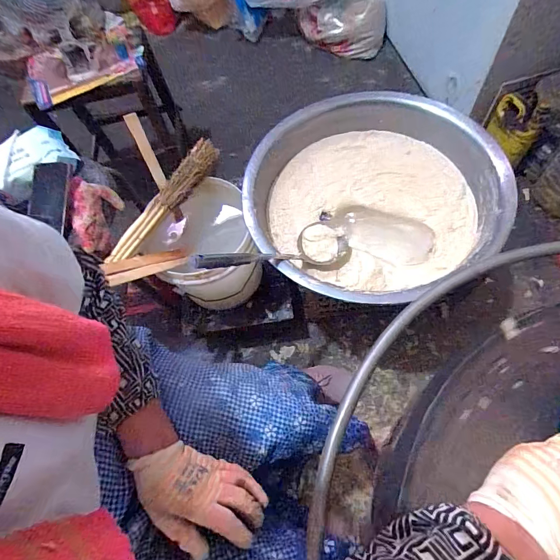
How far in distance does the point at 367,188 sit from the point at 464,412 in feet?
1.852

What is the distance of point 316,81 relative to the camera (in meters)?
1.564

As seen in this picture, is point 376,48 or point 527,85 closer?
point 527,85

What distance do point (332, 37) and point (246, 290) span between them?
4.188 ft

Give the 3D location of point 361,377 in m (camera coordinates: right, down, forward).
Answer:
(0.106, 0.127, 0.451)

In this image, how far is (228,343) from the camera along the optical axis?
1022 millimetres

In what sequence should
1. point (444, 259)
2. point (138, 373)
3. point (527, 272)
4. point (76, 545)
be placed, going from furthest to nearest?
point (527, 272), point (444, 259), point (138, 373), point (76, 545)

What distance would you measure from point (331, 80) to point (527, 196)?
0.951 metres

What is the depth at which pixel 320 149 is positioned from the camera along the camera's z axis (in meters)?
0.889

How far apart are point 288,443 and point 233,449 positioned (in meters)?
0.075

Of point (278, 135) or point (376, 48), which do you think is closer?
point (278, 135)

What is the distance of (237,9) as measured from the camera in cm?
162.9

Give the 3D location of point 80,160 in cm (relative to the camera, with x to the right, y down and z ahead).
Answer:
(-42.3, -25.4, 73.8)

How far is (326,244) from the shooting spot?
0.746 m

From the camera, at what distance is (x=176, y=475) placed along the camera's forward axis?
1.325ft

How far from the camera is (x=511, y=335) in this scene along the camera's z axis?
1.376ft

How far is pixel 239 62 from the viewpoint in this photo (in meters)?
1.644

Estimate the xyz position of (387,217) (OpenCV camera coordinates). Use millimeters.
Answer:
(235, -136, 760)

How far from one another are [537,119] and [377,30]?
79.2cm

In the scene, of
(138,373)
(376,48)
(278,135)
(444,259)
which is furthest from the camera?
(376,48)

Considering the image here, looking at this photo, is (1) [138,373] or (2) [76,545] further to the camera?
(1) [138,373]

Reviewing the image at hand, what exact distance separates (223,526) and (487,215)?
2.322 feet

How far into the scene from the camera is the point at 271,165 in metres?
0.843
